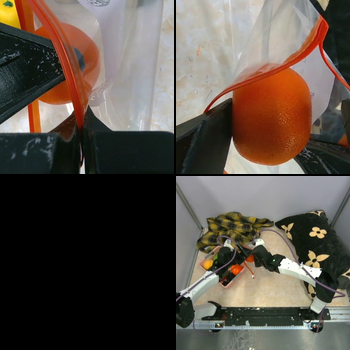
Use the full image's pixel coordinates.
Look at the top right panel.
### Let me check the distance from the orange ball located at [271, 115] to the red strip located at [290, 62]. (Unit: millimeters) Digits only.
38

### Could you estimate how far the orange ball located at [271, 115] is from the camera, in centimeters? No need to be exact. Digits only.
12

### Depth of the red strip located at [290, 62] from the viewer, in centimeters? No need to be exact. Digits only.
13

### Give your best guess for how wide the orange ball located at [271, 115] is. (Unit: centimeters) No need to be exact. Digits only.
6

